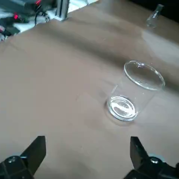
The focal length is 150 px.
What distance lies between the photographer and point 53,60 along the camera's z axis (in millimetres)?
444

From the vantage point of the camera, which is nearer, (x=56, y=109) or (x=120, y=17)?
(x=56, y=109)

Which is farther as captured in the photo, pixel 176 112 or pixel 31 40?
pixel 31 40

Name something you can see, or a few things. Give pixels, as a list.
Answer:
- beaker (134, 91)

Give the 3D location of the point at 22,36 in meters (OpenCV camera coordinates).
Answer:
(-0.221, -0.176, 0.488)

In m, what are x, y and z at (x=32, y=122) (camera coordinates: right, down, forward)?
(-0.112, 0.066, 0.291)

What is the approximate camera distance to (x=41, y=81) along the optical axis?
0.373 m

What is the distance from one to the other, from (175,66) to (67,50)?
0.524 m

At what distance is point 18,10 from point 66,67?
338 millimetres

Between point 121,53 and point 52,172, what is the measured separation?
20.07 inches

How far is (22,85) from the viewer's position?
34.7 centimetres

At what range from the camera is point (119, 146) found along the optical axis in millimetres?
304

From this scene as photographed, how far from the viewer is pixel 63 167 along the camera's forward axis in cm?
25.0

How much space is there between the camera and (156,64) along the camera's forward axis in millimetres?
630

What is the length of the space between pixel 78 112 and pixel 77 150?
8.8cm

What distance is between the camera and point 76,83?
15.93 inches

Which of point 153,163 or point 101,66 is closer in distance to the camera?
point 153,163

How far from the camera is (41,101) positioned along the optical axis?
1.087 feet
